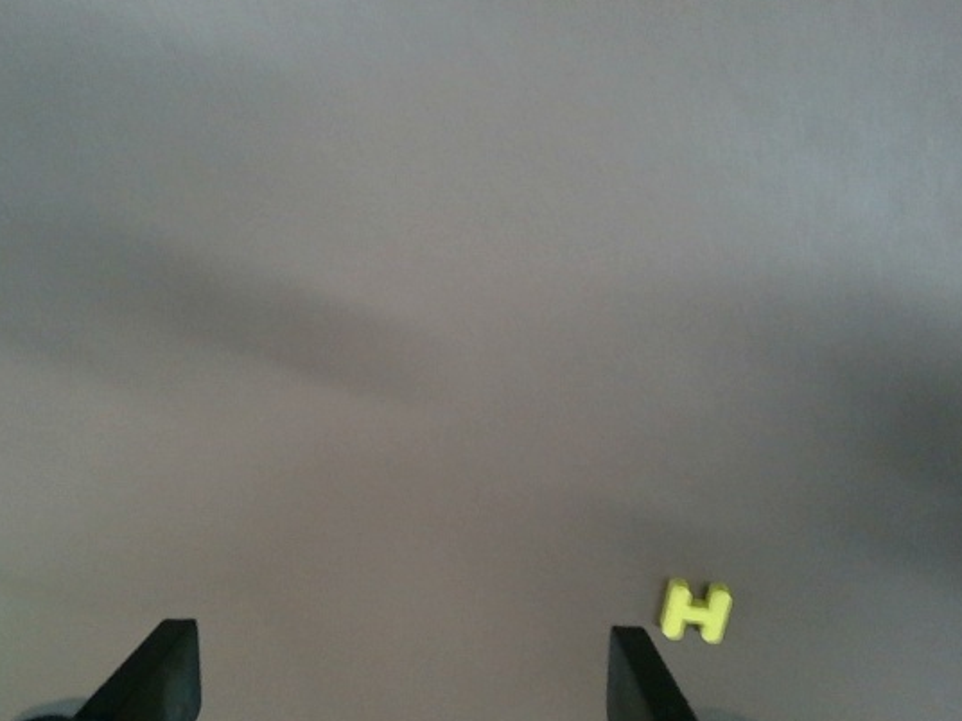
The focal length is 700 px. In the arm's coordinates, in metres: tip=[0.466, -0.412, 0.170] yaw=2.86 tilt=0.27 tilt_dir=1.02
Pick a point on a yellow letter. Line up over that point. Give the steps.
Yellow letter: pixel (684, 612)
Spot straight below the gripper: (453, 401)
Offset right in the picture ≈ 0.115 m
Offset up in the picture ≈ -0.110 m
Picture right, in the arm's axes = (cos(yaw), sin(yaw)) = (cos(2.86), sin(2.86)) = (-0.961, 0.278)
Picture up, in the arm's axes = (-sin(yaw), cos(yaw)) = (-0.278, -0.961)
Move = offset right × picture right + offset up × picture up = 0.115 × (-0.961, 0.278) + (-0.110) × (-0.278, -0.961) = (-0.080, 0.138) m
Target = tip + move = (0.466, -0.412) + (-0.080, 0.138) = (0.386, -0.274) m
Length of the move = √((-0.080)² + 0.138²) = 0.160 m
Already lined up (within 0.02 m)? 0.160 ≥ 0.02, so no
